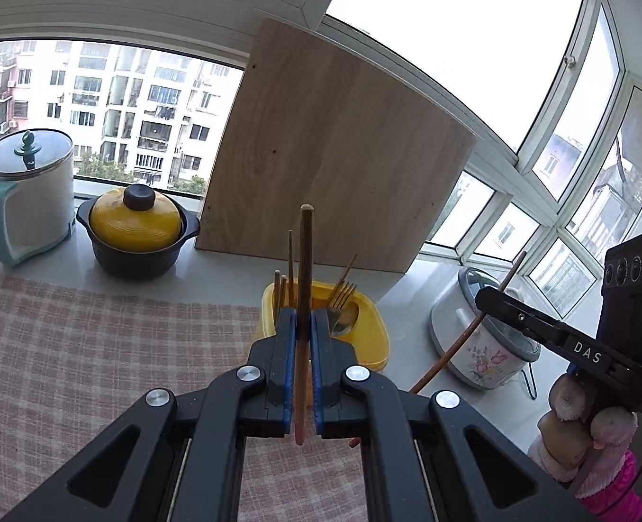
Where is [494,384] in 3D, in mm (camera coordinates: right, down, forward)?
(371, 265, 500)

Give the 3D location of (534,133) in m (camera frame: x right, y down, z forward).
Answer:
(0.780, -0.435, 0.765)

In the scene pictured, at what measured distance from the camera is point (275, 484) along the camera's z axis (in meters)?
0.262

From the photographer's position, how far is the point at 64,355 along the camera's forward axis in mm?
237

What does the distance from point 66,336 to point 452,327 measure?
2.101 feet

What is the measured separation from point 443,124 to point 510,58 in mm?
427

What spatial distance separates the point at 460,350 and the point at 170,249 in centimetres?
53.8

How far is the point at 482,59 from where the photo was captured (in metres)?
0.555

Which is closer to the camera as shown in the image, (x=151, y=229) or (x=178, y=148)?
(x=151, y=229)

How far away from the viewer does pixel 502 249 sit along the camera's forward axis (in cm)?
131.3

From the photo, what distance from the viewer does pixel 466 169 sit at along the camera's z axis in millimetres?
763

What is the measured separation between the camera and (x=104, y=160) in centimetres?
43.9

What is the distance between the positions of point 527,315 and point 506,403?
60.0 centimetres

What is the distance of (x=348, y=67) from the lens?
40.1 cm

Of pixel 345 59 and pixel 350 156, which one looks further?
pixel 350 156

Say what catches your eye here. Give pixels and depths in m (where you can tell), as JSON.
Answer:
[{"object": "yellow lid", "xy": [136, 227], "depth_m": 0.338}, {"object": "fork", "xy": [342, 294], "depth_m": 0.365}, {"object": "brown chopstick", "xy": [305, 251]}, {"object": "leaning wooden board", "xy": [328, 156], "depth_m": 0.492}, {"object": "yellow container", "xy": [373, 346], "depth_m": 0.339}, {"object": "checked cloth", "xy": [86, 346], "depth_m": 0.266}]

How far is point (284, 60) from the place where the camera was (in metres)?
0.362

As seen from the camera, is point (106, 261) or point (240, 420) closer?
point (240, 420)
